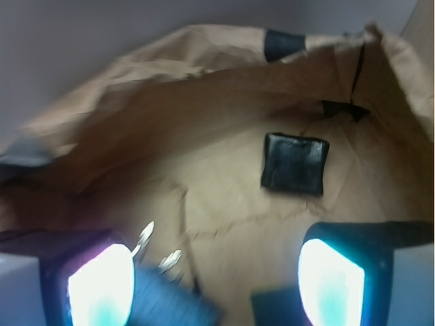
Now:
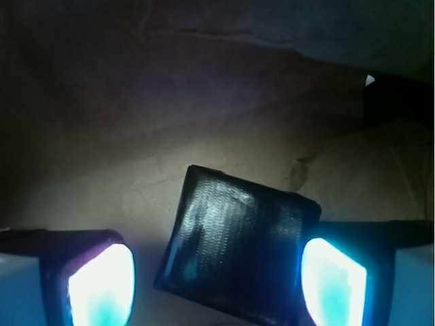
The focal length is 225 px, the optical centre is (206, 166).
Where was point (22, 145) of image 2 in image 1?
[163, 137]
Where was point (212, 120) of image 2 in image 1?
[251, 120]
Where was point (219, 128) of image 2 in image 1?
[254, 124]
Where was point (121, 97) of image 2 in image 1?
[211, 112]
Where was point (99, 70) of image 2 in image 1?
[205, 102]
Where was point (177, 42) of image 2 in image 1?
[238, 89]
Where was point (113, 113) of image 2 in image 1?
[207, 120]
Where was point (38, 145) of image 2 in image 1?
[171, 137]
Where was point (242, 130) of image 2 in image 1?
[265, 124]
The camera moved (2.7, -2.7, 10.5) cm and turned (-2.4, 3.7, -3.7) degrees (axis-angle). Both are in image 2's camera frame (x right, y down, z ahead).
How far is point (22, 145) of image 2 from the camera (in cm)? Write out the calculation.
In image 1: (163, 137)
Lens distortion: too large to triangulate
Estimated depth ~ 8.6 cm
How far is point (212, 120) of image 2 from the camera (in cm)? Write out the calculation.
In image 1: (251, 120)
Lens distortion: small
With the camera's turn undone = (251, 120) rotated by (2.4, -3.7, 3.7) degrees = (240, 113)
Parallax in x = 240 - 212 = 28 px
Pixels from centre = 240 - 206 = 34 px
Depth = (focal length * move right - pixels from centre * move ahead) / parallax = (225 * 2.7 - 34 * 10.5) / 28 = (607.5 - 357) / 28 = 250.5 / 28 = 8.9 cm
